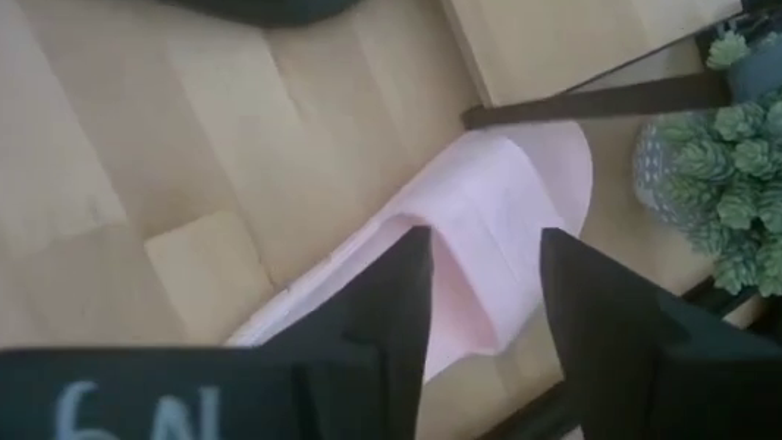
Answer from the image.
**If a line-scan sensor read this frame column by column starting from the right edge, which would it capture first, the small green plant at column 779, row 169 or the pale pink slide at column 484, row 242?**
the small green plant

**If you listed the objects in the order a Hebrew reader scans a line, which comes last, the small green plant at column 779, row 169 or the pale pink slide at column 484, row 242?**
the pale pink slide

